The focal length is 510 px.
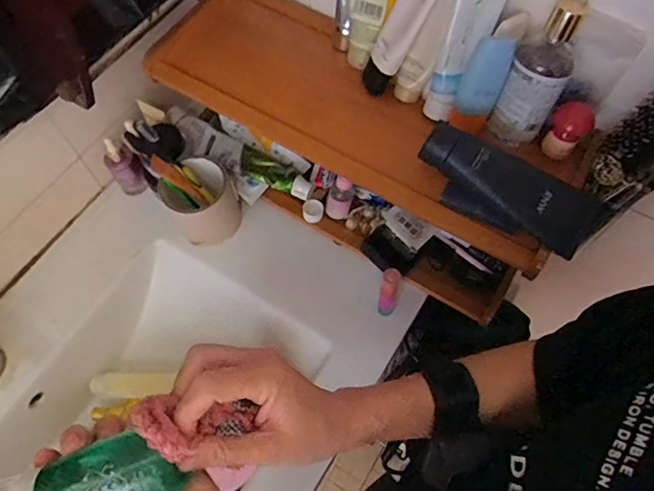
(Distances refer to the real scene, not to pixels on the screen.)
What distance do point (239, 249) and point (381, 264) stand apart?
0.19m

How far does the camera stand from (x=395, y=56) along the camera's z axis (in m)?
0.52

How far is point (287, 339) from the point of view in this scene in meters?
0.65

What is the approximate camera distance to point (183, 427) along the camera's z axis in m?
0.31

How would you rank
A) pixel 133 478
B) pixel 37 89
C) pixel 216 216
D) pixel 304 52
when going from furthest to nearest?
1. pixel 216 216
2. pixel 304 52
3. pixel 37 89
4. pixel 133 478

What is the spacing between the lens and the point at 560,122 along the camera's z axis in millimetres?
507

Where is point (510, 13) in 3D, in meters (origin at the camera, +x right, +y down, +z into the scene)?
(0.174, -0.220, 0.486)

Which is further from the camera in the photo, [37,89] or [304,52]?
[304,52]

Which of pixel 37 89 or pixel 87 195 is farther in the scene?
pixel 87 195

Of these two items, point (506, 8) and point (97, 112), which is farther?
point (97, 112)

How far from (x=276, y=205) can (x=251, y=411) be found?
39.2 cm

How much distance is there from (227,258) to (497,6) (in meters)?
0.43

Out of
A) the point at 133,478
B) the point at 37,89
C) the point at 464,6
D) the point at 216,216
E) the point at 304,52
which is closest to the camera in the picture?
the point at 133,478

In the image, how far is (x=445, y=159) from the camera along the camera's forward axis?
1.598 ft

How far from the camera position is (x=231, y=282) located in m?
0.67

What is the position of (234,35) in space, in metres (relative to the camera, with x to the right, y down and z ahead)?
(-0.109, -0.249, 0.605)

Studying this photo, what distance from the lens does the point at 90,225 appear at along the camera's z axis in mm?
692

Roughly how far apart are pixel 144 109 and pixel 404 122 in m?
0.35

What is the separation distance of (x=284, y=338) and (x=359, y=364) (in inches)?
4.00

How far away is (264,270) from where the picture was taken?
2.224ft

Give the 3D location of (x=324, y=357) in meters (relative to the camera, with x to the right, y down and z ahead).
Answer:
(-0.003, 0.138, 0.632)

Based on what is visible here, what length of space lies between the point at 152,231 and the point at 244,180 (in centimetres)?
14.0

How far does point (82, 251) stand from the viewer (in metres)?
0.67
